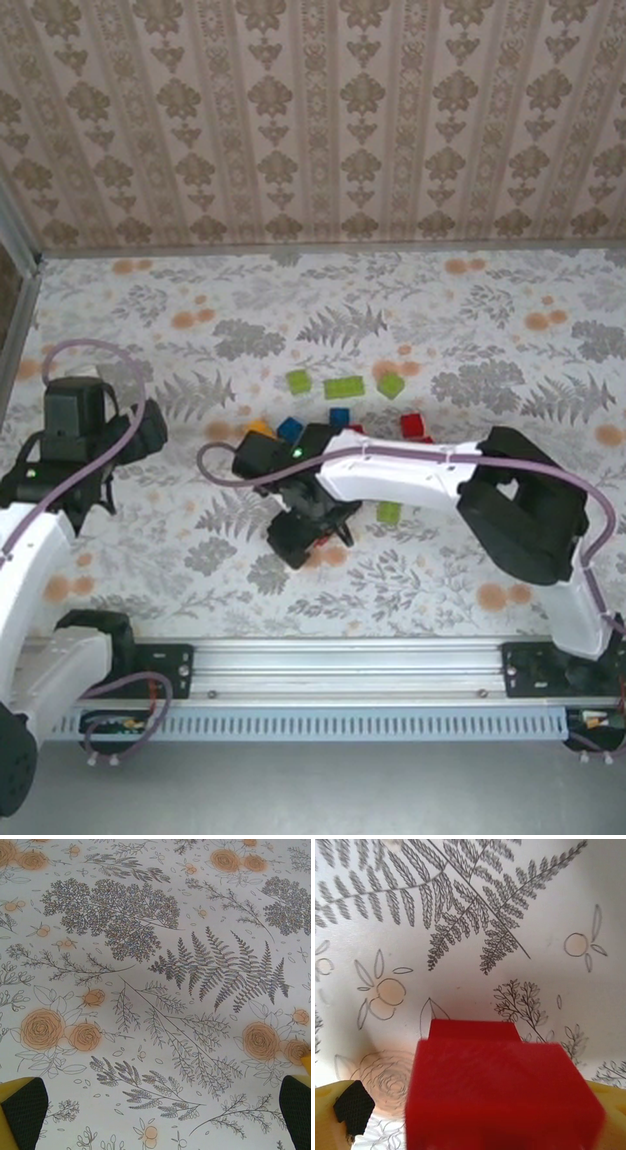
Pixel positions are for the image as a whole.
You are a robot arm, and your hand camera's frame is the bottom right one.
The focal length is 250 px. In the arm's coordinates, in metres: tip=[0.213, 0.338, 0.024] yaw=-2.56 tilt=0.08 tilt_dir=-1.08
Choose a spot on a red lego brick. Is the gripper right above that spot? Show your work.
Red lego brick: pixel (499, 1092)
Spot straight below the gripper: (458, 1068)
Gap right in the image ≈ 0.008 m
Gap up in the image ≈ 0.028 m (measured in the arm's xy plane; from this camera angle, the point appears below the landing spot)
Image right, in the arm's axes = (cos(yaw), sin(yaw)) = (cos(-2.56), sin(-2.56)) = (-0.836, -0.549)
Image up, in the arm's axes = (-sin(yaw), cos(yaw)) = (0.549, -0.836)
Move = gap right × image right + gap up × image up = 0.008 × (-0.836, -0.549) + 0.028 × (0.549, -0.836) = (0.009, -0.028) m
Goal = tip + move = (0.213, 0.338) + (0.009, -0.028) = (0.222, 0.310) m
Distance to move = √(0.009² + (-0.028)²) = 0.029 m
Lined up (within 0.02 m)? 0.029 ≥ 0.02, so no
